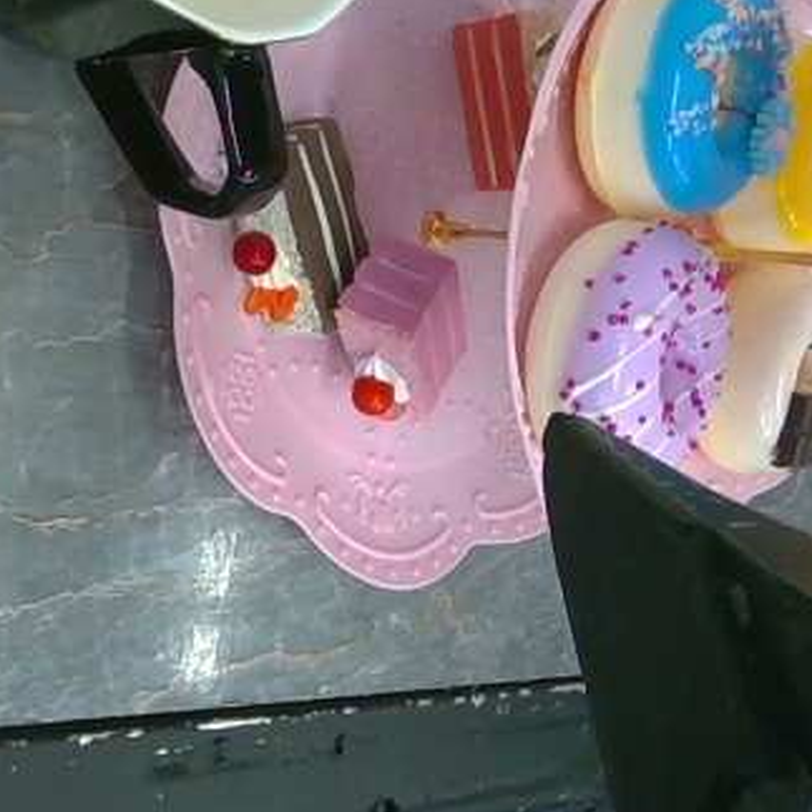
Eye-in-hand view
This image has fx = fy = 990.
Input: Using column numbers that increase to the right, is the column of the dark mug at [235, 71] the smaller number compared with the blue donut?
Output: yes
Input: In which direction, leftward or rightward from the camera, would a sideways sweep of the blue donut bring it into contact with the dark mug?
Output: leftward
